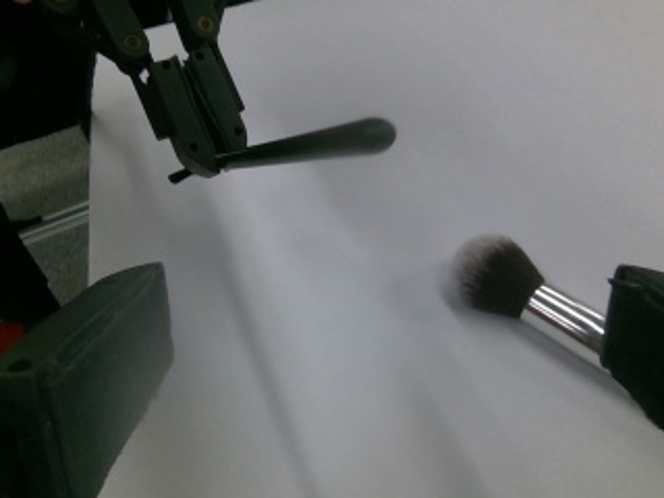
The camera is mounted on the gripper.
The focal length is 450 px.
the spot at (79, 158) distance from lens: 157.5 centimetres
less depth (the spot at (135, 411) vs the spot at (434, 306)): the spot at (135, 411)
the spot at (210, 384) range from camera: 19.7 centimetres
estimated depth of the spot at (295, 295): 22.1 centimetres
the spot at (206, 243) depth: 25.1 centimetres
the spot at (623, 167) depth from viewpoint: 24.1 centimetres
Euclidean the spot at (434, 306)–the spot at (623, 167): 13.8 centimetres
